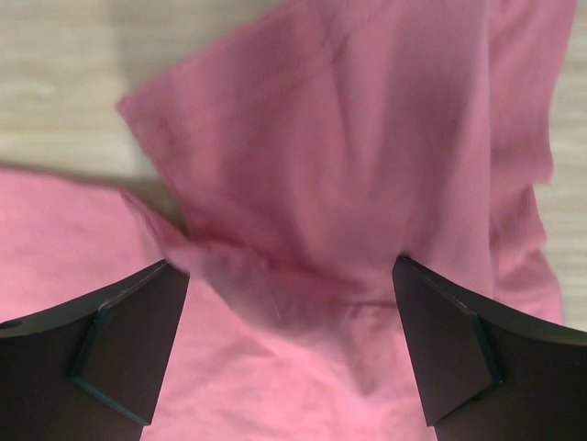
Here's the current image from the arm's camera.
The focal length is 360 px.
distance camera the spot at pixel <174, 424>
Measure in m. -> approximately 0.192 m
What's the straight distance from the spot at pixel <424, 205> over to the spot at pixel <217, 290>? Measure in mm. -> approximately 90 mm
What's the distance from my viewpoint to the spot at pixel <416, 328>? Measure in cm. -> approximately 12.1 cm
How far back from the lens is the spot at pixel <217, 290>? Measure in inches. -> approximately 5.9 in
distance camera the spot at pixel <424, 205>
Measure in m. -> approximately 0.138 m
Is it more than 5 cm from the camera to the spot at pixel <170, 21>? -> yes
